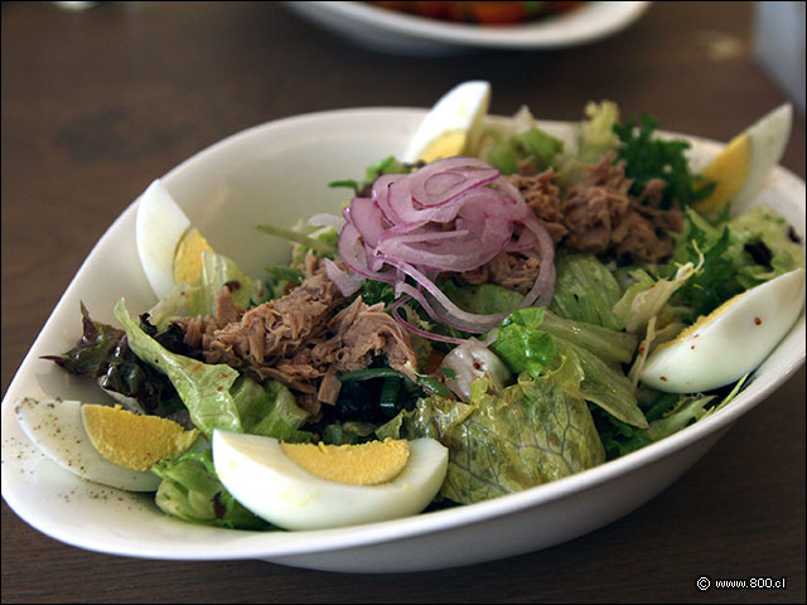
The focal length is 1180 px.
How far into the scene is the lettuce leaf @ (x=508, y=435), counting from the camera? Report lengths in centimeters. 29cm
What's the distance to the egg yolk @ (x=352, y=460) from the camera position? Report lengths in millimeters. 276mm
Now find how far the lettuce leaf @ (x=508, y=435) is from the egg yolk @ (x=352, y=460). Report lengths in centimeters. 4cm
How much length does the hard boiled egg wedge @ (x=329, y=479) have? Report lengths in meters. 0.05m
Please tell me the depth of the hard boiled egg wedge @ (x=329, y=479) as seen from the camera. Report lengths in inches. 11in
